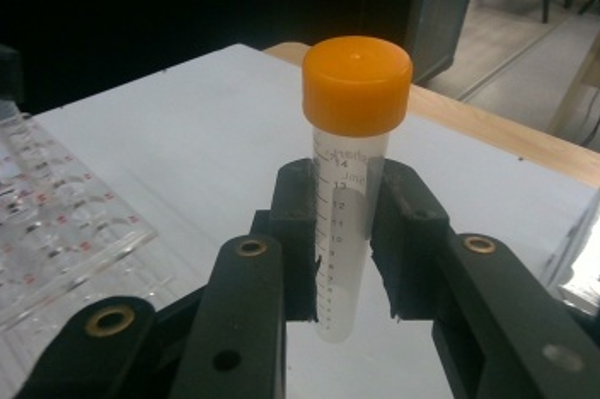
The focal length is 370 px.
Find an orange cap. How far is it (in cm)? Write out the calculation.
Location: (355, 67)
Edge pixels: (304, 86), (408, 86)
Size in pixels = 408 − 304 = 104 px
Physical size ≈ 1.7 cm
Depth = focal length × physical size / size in pixels = 370 × 1.7 / 104 = 6.0 cm
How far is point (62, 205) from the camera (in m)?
0.191
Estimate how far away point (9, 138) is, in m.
0.207
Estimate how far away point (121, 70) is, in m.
0.962
